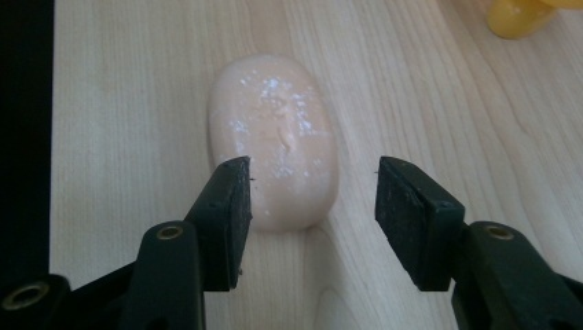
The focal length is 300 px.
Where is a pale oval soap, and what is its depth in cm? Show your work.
Position in the image: (270, 125)
Edges: (251, 57), (292, 229)
Apparent size = √((292 - 251)² + (229 - 57)²) = 177 px
Actual size ≈ 8.5 cm
Distance = focal length · actual size / apparent size = 300 · 8.5 / 177 = 14.4 cm
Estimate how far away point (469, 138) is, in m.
0.16
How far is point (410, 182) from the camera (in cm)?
8.4
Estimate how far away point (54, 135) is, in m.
0.16
